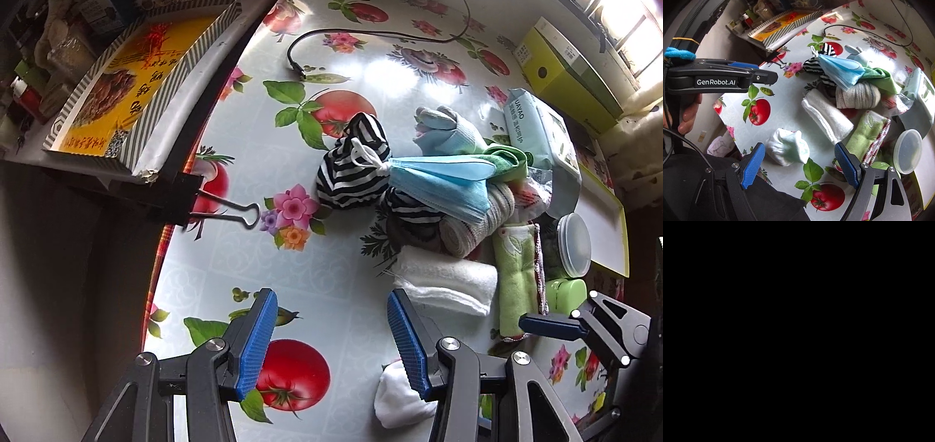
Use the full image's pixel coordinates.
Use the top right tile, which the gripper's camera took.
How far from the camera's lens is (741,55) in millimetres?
830

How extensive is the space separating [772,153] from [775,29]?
1.627ft

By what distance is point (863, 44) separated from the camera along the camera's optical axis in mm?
210

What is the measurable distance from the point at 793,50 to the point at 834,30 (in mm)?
165

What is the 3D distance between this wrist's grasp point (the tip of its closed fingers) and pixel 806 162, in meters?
0.059

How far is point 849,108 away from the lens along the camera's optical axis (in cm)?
18.4

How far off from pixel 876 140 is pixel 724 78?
7.79 inches

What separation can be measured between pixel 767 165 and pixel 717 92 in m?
0.188

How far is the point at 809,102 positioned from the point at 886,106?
141mm

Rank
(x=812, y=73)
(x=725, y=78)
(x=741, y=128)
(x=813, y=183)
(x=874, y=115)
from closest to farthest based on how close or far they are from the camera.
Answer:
(x=725, y=78) < (x=874, y=115) < (x=813, y=183) < (x=812, y=73) < (x=741, y=128)

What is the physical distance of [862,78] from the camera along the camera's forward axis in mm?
146

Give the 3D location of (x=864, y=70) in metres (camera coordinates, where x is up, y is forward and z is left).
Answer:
(0.076, 0.138, -0.110)

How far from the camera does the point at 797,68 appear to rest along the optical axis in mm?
246

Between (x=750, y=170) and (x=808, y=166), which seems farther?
(x=808, y=166)

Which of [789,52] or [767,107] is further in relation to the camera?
[789,52]

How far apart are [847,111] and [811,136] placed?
8.4 cm

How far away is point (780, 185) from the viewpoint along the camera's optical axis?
0.182m

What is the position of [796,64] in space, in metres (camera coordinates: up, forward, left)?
(0.134, 0.251, 0.006)

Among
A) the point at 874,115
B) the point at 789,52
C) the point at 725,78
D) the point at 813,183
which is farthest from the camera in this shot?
the point at 789,52

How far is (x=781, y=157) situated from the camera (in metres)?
0.171

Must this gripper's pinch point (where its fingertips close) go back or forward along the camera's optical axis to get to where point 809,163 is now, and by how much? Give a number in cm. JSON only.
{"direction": "forward", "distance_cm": 5.1}

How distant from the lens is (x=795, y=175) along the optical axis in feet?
0.591

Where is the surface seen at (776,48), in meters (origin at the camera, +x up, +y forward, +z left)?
(0.251, 0.330, 0.085)

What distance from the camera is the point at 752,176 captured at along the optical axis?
0.077 metres

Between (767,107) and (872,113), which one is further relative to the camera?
(767,107)

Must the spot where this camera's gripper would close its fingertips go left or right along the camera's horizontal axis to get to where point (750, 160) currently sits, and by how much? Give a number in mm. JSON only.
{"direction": "left", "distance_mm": 46}

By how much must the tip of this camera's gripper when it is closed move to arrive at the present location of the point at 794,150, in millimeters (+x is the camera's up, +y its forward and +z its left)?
(-17, 26, 8)
